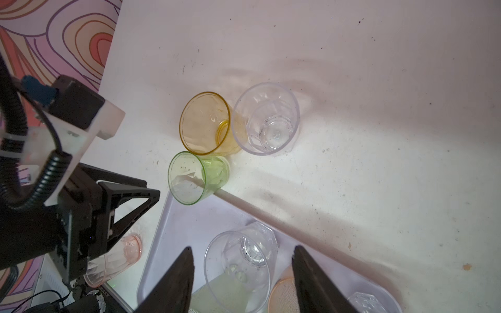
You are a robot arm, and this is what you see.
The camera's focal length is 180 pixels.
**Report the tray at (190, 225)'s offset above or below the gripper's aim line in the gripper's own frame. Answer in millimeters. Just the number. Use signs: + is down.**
172

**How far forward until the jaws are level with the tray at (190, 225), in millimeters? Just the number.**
182

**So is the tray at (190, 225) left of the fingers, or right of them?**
left

